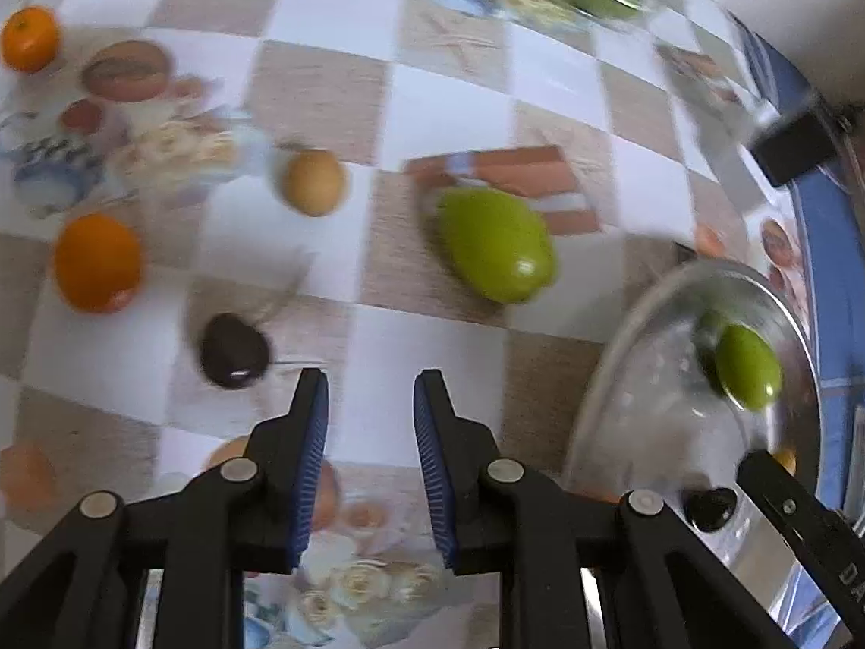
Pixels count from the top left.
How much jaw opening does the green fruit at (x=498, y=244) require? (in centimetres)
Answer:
approximately 4 centimetres
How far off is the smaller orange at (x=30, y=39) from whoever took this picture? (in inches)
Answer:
approximately 7 inches
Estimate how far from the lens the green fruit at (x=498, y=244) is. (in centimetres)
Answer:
approximately 17 centimetres
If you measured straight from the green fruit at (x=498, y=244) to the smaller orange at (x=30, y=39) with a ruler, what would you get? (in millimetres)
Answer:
approximately 241 millimetres
